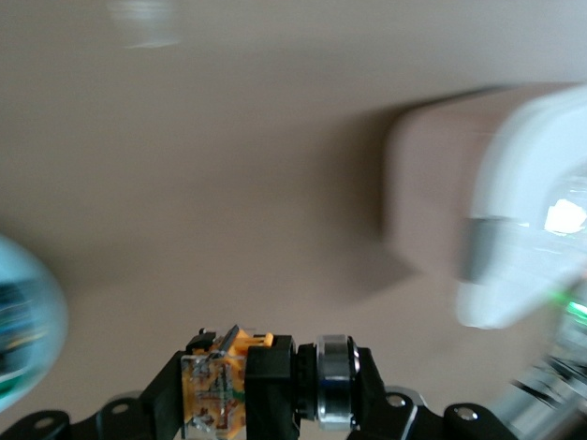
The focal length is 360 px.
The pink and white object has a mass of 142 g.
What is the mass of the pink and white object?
The pink and white object has a mass of 142 g.

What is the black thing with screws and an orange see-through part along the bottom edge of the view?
Part of your gripper

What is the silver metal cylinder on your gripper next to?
It is next to a black part of the gripper, with the orange see-through part on that part's other side.

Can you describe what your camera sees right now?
Your gripper reaches in along the bottom edge, above a plain beige surface. A blurry pink and white object with rounded edges is on the right, and a rounded light blue object is partly in view on the left. A small green glow shows near the right edge.

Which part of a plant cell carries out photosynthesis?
The chloroplast

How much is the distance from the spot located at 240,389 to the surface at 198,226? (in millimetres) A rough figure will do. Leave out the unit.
225

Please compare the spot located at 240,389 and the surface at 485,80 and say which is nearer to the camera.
spot located at 240,389

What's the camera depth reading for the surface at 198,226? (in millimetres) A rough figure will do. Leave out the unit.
335

